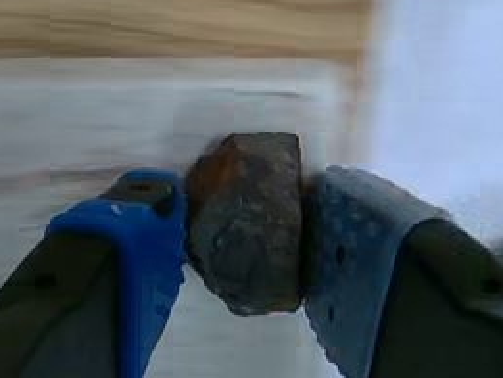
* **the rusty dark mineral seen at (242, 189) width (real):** 0.8 inches
